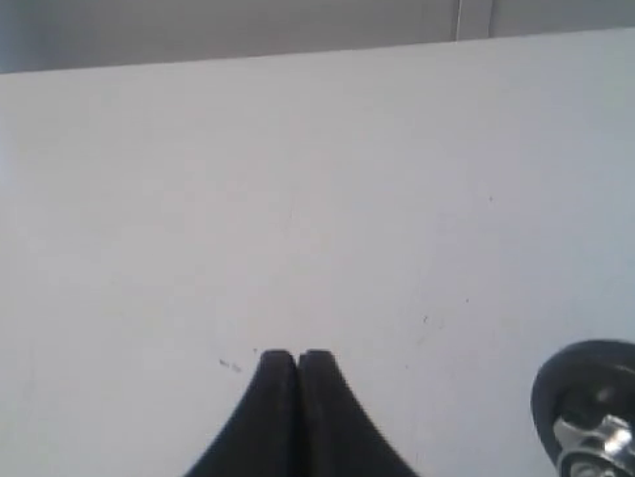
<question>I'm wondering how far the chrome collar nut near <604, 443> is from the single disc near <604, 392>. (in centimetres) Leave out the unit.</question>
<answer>1.5</answer>
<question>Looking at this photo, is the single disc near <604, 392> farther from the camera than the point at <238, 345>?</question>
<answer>No.</answer>
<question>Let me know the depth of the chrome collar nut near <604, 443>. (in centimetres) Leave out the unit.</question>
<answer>20.8</answer>
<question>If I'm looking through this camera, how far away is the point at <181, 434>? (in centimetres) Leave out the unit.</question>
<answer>28.4</answer>
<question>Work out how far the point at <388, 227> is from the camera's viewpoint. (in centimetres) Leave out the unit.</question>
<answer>41.7</answer>
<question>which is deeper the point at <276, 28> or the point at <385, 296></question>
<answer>point at <276, 28></answer>
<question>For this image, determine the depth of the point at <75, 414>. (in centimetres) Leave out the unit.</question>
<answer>29.5</answer>
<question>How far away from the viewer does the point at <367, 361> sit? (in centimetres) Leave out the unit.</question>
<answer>31.8</answer>
